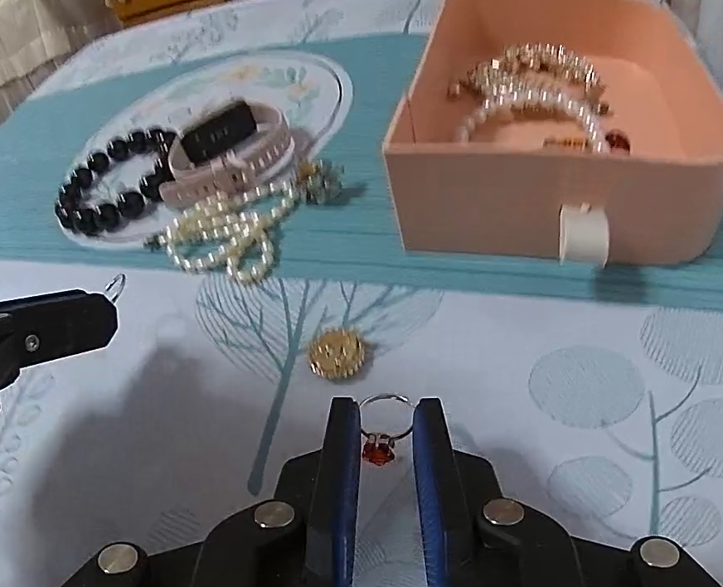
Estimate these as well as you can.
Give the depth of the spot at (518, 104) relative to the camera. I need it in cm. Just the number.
23.1
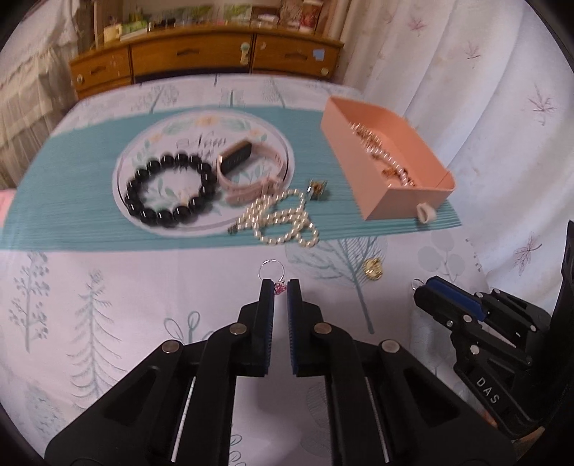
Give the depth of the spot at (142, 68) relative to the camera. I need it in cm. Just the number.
57.7
